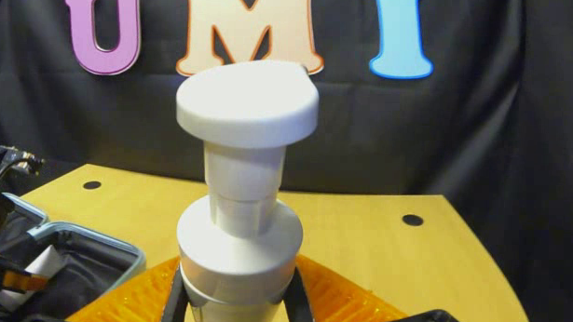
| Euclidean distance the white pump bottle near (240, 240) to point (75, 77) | 90.1cm |
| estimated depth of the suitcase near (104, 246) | 42.3cm |
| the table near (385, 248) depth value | 59.1cm |
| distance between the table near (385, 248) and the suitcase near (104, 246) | 54.6cm |
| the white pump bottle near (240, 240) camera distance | 9.3cm |
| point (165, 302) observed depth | 9.7cm |
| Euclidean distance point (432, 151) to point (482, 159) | 21.4cm |
